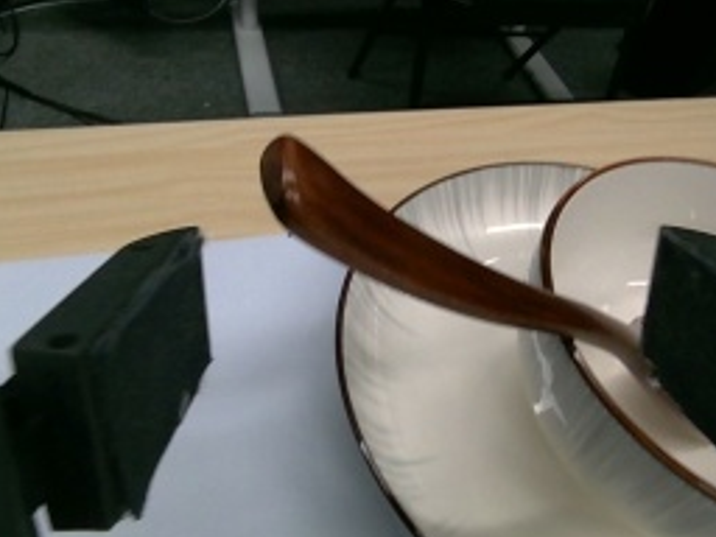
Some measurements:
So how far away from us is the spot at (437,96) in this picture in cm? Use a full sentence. Measured from the camera, the spot at (437,96) is 147.6 cm away.
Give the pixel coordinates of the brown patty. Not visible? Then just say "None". None
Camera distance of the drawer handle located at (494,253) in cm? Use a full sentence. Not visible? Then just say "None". None
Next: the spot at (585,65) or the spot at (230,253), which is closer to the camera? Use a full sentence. Weighing the spot at (585,65) against the spot at (230,253) for camera distance, the nearer is the spot at (230,253).
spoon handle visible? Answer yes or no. Yes
